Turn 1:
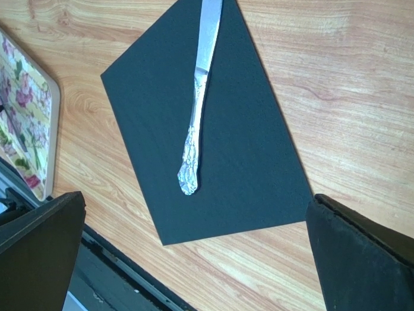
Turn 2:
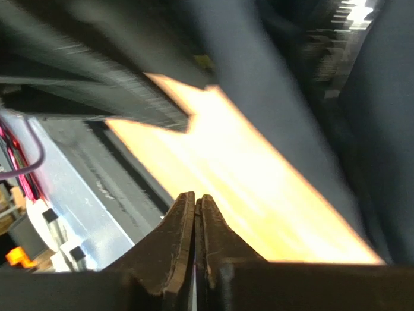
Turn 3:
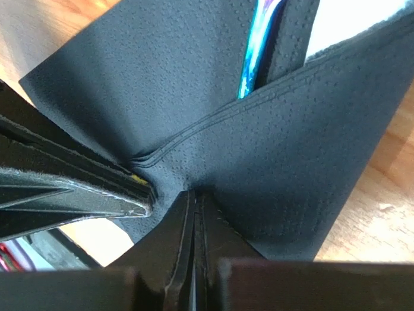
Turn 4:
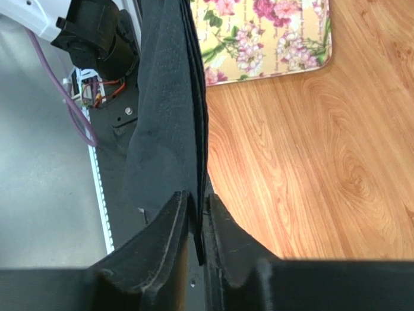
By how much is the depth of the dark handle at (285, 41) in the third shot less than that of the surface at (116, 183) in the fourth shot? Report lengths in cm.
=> 45.5 cm
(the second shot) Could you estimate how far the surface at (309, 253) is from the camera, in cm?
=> 18.7 cm
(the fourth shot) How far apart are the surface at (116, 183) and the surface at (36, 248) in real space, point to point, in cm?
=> 16.4 cm
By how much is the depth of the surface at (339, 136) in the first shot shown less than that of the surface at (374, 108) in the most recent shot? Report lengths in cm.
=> 20.8 cm
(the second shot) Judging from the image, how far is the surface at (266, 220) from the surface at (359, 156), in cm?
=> 7.9 cm
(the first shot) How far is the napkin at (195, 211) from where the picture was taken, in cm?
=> 36.6 cm
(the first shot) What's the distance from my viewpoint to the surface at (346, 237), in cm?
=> 10.9 cm
